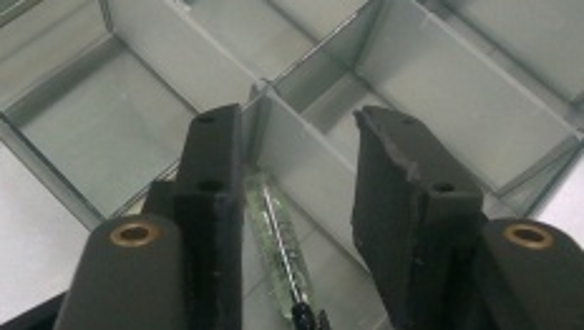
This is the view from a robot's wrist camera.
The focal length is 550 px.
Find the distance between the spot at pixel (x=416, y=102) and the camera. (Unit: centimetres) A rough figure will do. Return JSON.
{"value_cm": 17}
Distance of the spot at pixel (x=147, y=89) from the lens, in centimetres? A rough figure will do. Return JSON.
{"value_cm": 17}
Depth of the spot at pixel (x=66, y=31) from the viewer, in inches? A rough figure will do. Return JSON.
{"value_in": 7}
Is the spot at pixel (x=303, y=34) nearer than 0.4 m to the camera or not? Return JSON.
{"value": true}
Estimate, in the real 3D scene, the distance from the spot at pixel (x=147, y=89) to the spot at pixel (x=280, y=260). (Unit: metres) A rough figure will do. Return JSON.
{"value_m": 0.07}
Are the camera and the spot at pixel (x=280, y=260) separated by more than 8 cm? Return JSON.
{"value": true}
